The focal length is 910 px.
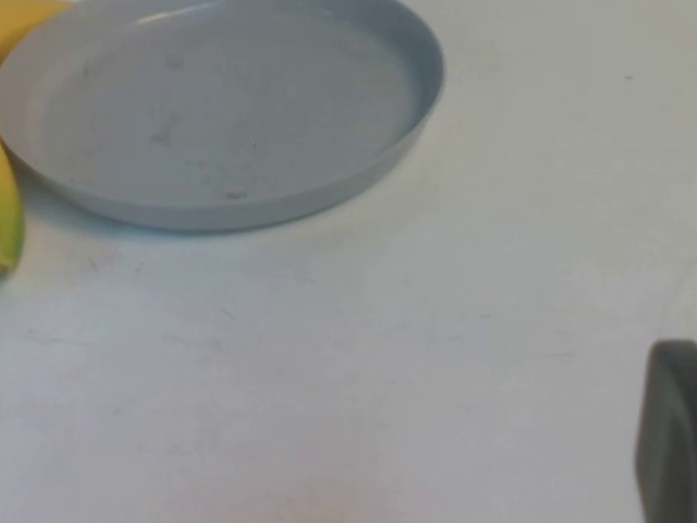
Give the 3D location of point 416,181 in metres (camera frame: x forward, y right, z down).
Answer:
(0.334, 0.025, -0.029)

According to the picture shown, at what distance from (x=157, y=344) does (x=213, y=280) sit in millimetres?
30

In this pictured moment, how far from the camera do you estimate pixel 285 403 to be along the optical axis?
26.1cm

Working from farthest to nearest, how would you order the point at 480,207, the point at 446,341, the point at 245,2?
1. the point at 245,2
2. the point at 480,207
3. the point at 446,341

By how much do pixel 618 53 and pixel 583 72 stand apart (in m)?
0.023

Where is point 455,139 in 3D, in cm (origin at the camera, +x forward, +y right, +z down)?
(35.3, 4.2, -4.8)

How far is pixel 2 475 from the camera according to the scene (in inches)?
9.65

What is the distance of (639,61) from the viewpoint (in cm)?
39.3

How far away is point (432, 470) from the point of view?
0.246m

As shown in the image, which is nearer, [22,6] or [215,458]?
[215,458]

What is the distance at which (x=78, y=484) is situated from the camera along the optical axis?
24.3 centimetres

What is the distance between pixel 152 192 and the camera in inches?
12.76

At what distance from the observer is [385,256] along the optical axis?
305 mm

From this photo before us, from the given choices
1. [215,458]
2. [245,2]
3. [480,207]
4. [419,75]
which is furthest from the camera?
[245,2]

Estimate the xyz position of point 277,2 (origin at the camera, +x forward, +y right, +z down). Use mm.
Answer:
(405, -32, -116)

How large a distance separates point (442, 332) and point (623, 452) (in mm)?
63

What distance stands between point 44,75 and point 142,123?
0.153 ft

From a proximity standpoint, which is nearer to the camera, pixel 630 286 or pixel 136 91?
pixel 630 286

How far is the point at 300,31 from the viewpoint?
0.397 m

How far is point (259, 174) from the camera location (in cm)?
33.2

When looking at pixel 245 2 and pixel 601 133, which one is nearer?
pixel 601 133

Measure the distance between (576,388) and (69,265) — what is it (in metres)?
0.165

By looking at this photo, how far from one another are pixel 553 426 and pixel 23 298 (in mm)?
166
